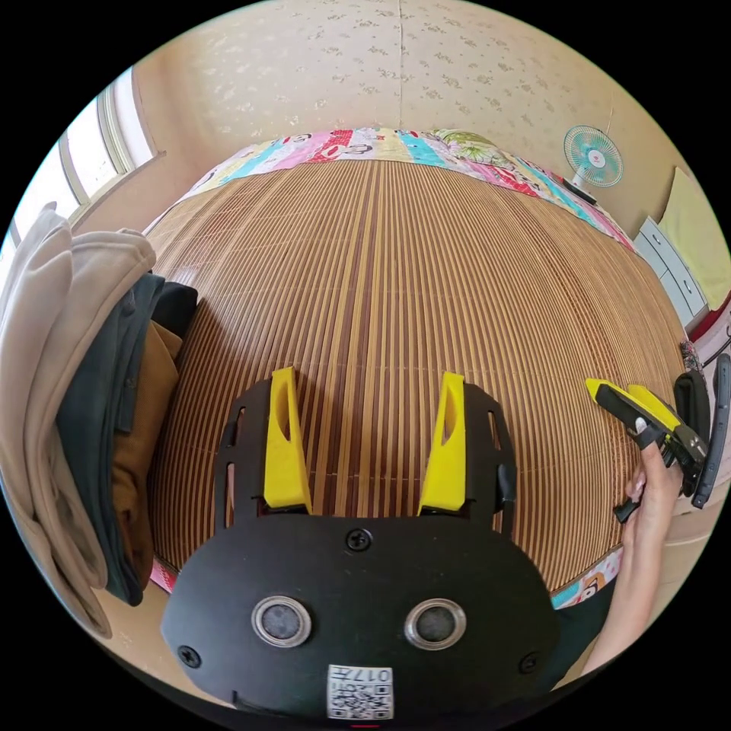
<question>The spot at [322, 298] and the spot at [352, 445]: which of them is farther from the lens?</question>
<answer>the spot at [322, 298]</answer>
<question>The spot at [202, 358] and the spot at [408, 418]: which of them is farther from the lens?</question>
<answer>the spot at [202, 358]</answer>
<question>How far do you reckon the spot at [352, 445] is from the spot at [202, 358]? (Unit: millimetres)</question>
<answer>approximately 175 millimeters</answer>
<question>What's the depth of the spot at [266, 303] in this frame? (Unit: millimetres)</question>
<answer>approximately 204 millimeters</answer>
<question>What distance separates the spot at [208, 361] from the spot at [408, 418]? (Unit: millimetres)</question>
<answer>approximately 198 millimeters</answer>
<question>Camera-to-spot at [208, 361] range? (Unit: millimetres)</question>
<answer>approximately 181 millimeters</answer>
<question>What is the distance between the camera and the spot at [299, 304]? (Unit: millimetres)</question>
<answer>approximately 202 millimeters</answer>
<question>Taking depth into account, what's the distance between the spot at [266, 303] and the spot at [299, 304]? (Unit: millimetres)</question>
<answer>approximately 39 millimeters</answer>
